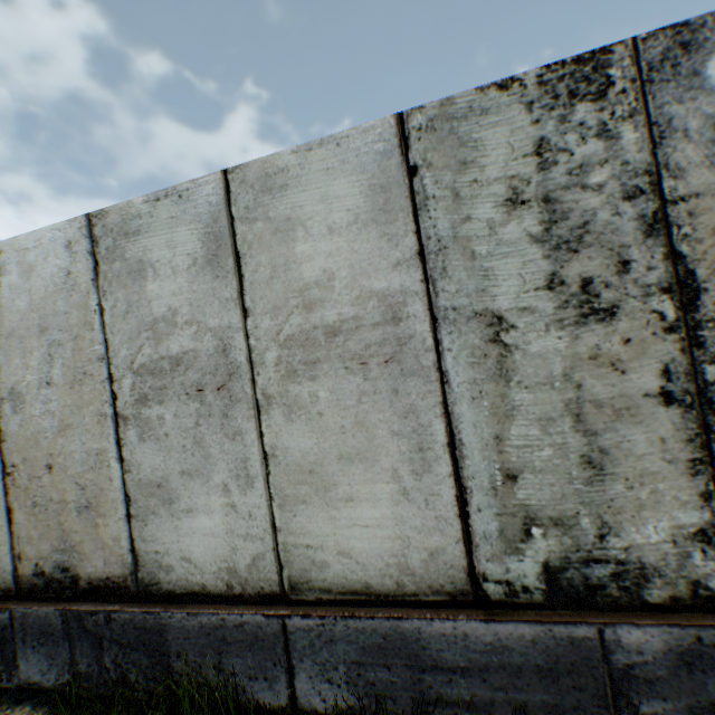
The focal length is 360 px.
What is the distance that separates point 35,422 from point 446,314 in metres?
3.33

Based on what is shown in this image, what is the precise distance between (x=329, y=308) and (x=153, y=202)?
158 centimetres

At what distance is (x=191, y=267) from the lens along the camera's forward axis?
253 cm

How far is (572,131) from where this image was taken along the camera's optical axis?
1.94 meters

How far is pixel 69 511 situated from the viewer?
2814mm

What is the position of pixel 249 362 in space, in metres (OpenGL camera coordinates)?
(-0.73, -0.03, -2.42)

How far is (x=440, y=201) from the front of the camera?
211 centimetres

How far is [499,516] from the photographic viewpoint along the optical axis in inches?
80.1

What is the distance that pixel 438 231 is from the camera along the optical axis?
2113mm

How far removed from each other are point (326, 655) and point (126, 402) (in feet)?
7.26

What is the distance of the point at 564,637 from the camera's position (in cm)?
192

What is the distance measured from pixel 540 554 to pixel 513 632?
0.46 metres

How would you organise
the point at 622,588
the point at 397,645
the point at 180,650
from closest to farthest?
the point at 622,588
the point at 397,645
the point at 180,650

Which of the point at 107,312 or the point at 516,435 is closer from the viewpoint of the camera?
the point at 516,435

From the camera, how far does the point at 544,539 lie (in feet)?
6.49

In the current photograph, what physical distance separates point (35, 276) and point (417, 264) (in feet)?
10.0

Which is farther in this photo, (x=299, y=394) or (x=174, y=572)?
(x=174, y=572)

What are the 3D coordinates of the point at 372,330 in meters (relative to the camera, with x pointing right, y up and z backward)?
(0.09, 0.17, -2.21)

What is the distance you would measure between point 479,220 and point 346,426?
1457 mm

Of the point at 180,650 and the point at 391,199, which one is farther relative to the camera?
the point at 180,650

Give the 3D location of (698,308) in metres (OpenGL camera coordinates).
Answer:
(1.72, 0.24, -1.80)

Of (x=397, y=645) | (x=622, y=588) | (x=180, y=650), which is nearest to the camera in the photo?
(x=622, y=588)

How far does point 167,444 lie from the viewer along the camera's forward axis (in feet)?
8.49
